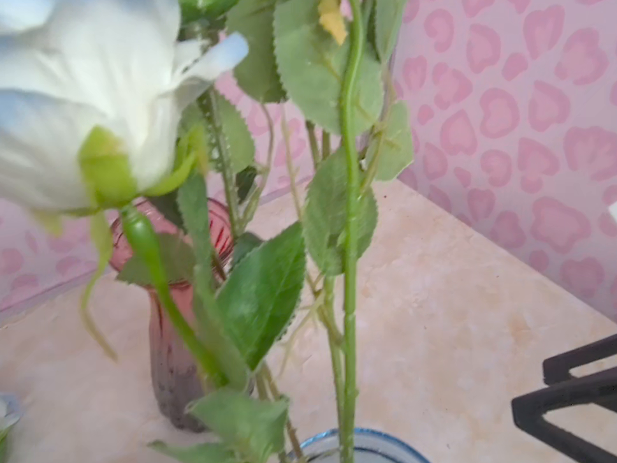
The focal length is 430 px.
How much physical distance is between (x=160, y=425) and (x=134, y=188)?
1.323 ft

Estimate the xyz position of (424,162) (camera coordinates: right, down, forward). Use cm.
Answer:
(22.2, -12.0, 81.6)

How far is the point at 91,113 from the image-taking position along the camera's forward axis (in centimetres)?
9.4

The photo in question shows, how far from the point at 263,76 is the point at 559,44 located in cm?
57.0

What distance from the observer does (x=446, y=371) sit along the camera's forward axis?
49.9 centimetres

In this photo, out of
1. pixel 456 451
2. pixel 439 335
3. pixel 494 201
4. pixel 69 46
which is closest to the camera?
pixel 69 46

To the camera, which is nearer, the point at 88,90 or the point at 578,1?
the point at 88,90

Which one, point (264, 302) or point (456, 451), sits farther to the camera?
point (456, 451)

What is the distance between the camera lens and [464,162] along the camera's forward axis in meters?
0.748

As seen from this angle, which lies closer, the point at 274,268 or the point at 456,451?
the point at 274,268

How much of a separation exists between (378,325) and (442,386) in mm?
106

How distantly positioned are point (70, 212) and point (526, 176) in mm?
692

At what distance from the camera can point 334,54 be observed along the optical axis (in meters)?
0.152

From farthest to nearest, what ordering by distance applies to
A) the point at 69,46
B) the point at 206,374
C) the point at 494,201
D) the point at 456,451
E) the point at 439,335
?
the point at 494,201, the point at 439,335, the point at 456,451, the point at 206,374, the point at 69,46

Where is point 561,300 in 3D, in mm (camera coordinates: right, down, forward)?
(363, 93, 593)

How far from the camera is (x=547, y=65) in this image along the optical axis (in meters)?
0.594

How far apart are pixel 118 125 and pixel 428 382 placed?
46.8 centimetres

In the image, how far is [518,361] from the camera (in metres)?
0.512

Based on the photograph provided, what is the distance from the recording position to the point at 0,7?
87 millimetres

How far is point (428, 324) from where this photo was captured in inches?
21.68

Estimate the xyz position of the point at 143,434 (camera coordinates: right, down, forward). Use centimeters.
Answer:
(-16.9, 19.6, 43.4)

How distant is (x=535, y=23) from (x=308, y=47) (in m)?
0.573

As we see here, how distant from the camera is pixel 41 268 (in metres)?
0.577
